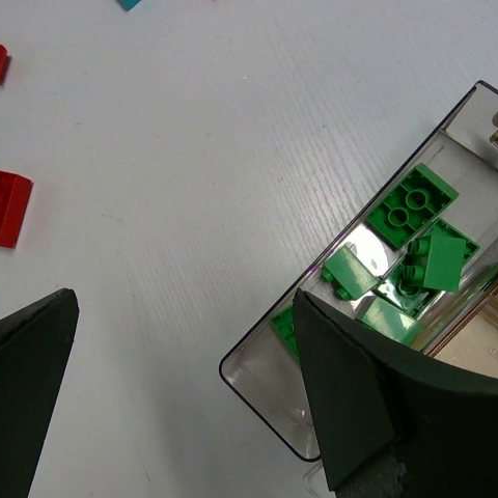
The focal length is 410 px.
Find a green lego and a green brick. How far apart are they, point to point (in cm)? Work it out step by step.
Green lego: at (421, 196), depth ~ 26.7 cm
Green brick: at (378, 313), depth ~ 25.3 cm
Difference in the image plane ~ 8.3 cm
Depth difference = 26.7 - 25.3 = 1.4 cm
Distance = sqrt(difference in the image plane**2 + depth difference**2) = sqrt(8.3**2 + 1.4**2) = 8.4 cm
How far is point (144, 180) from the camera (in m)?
0.340
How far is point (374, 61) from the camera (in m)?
0.304
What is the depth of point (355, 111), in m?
0.303
